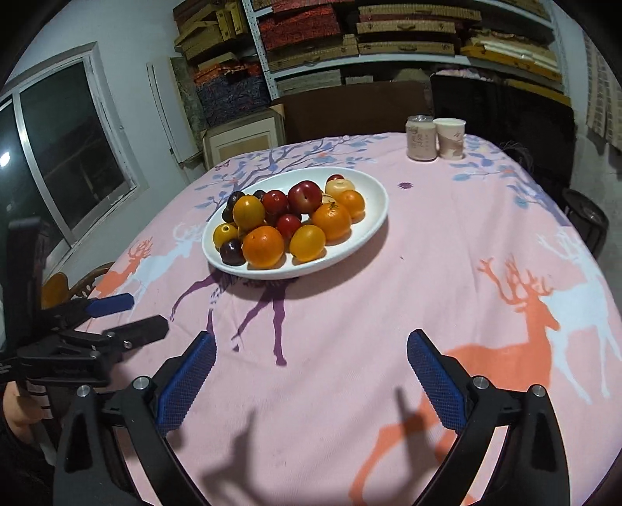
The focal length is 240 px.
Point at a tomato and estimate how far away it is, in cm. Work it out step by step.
Pixel: (307, 243)
Endpoints: (294, 257), (321, 229)
Apparent size = √((321 − 294)² + (257 − 229)²) = 39 px
True size ≈ 4.1 cm
Distance from the camera = focal length × true size ÷ apparent size = 240 × 4.1 ÷ 39 = 25.2 cm
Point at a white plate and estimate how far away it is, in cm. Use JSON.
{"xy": [374, 194], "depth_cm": 31.5}
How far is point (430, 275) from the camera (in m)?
0.220
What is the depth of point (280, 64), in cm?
102.8
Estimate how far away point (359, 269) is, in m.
0.253
